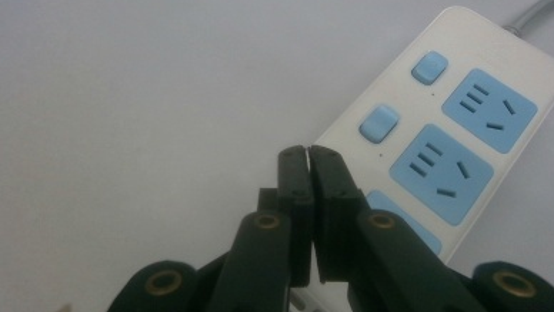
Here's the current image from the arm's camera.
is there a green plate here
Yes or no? no
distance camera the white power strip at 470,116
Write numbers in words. one hundred forty-one millimetres
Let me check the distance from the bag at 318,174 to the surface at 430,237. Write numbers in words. not visible
